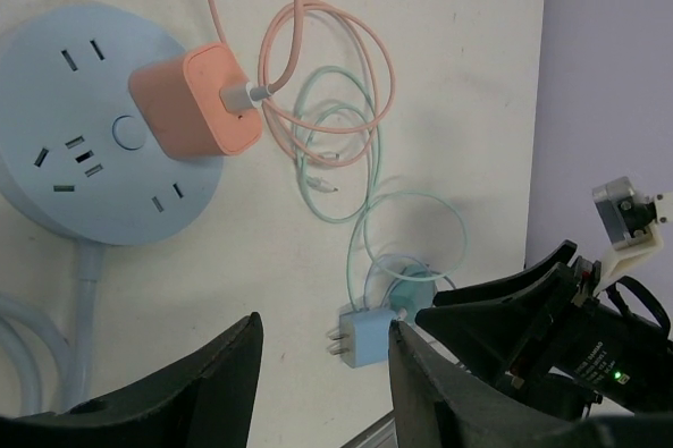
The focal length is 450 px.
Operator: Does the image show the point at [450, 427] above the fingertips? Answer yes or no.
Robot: no
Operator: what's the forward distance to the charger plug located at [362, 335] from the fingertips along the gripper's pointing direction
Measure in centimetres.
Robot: approximately 11.0 cm
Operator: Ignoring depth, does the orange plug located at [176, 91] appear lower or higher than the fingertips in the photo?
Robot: higher
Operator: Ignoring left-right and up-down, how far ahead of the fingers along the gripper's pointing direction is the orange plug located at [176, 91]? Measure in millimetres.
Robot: approximately 84 mm
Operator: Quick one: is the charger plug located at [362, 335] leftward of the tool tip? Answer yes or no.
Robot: no
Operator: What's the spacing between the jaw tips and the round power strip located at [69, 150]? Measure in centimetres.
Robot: approximately 12.7 cm
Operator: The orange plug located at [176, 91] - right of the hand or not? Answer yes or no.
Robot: no
